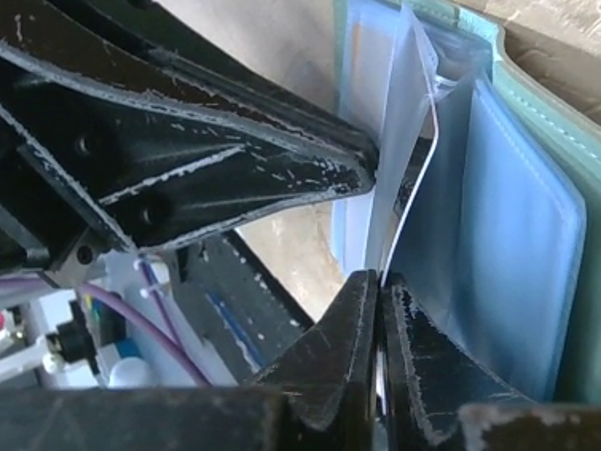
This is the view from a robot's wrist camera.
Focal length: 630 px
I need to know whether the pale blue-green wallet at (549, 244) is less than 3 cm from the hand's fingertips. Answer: no
